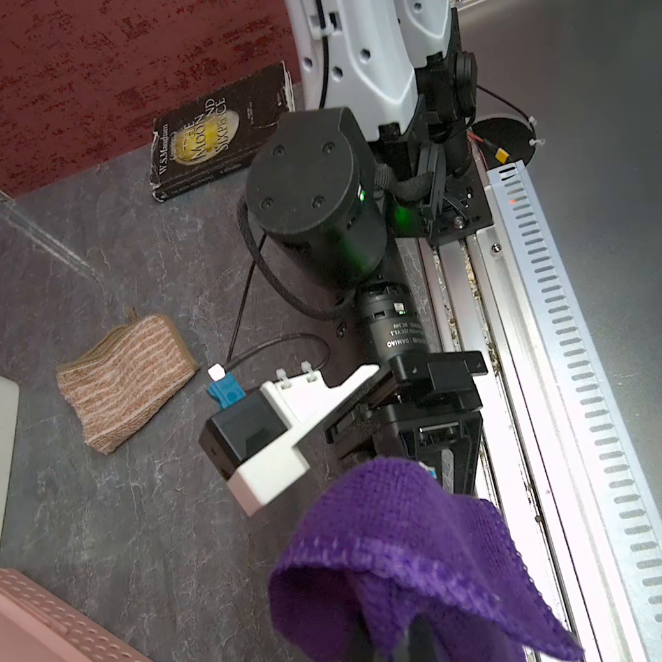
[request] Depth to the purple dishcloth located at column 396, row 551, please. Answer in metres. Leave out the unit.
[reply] 0.077
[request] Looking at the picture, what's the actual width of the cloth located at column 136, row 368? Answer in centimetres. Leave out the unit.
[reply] 13.7
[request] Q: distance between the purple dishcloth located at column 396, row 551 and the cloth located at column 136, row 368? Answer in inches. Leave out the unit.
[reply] 19.6
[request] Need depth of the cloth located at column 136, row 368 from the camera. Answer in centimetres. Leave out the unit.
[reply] 48.1
